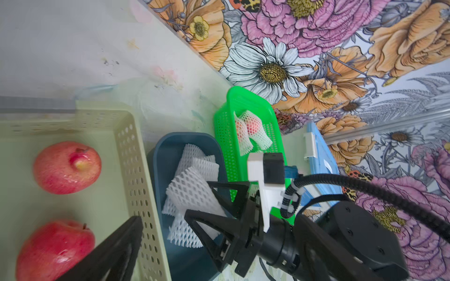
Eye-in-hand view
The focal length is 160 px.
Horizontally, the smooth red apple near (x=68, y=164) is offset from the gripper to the left.
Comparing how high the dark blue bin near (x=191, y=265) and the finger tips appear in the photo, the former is lower.
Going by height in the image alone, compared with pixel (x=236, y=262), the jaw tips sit higher.
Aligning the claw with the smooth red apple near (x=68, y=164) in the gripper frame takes 18.5 cm to the left and 2.7 cm down.
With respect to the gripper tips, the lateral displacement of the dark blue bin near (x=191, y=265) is 5.5 cm to the left.
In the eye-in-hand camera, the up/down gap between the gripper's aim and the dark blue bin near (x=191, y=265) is 25.5 cm down.
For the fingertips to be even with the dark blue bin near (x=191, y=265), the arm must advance 10.1 cm.
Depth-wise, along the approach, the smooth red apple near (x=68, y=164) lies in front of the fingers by 9.4 cm.
